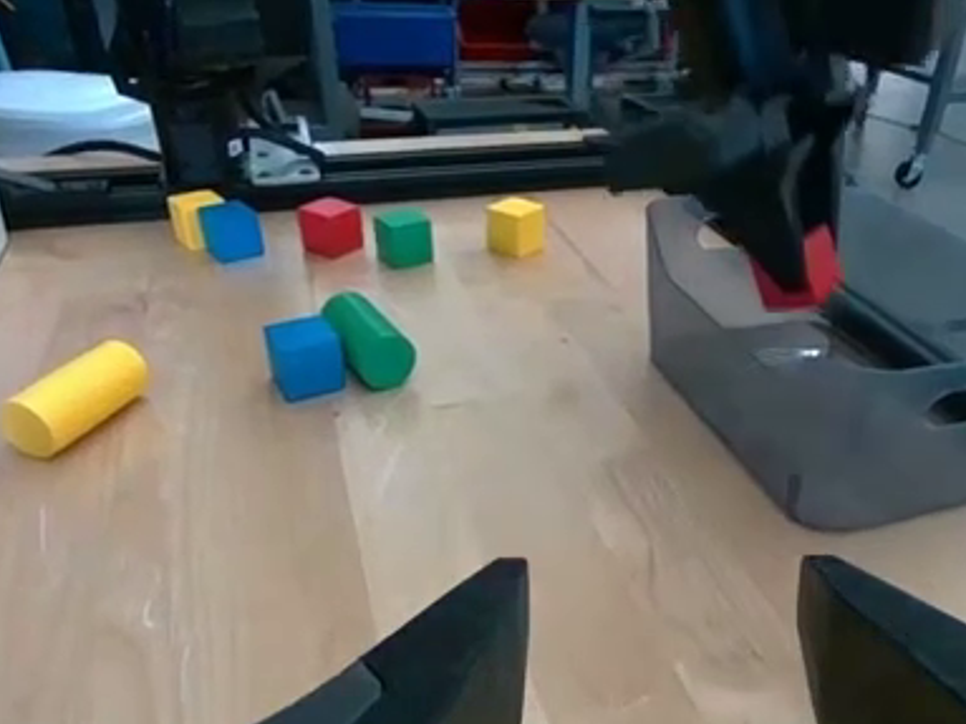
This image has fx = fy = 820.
Between the green cylinder seen at (377, 351) and the grey bin seen at (881, 409), the one farther from the gripper's fingertips is the green cylinder.
The yellow cylinder seen at (74, 397) is, relative to the gripper in this image, on the left.
To line the blue cube seen at (298, 341) up with the gripper, the robot's other arm would have to move it in this image to the right.
